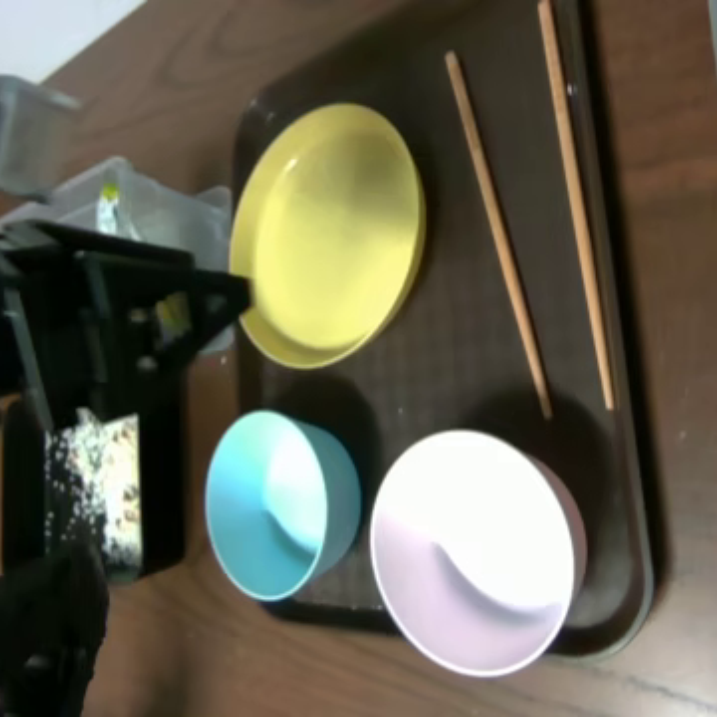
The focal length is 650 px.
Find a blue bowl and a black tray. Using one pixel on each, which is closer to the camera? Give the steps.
Blue bowl: at (283, 484), depth ≈ 47.0 cm
Black tray: at (433, 379), depth ≈ 40.0 cm
Comparison: 40.0 < 47.0
Closer to the camera: black tray
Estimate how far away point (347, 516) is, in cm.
41.3
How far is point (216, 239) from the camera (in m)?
0.54
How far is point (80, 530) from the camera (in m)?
0.64
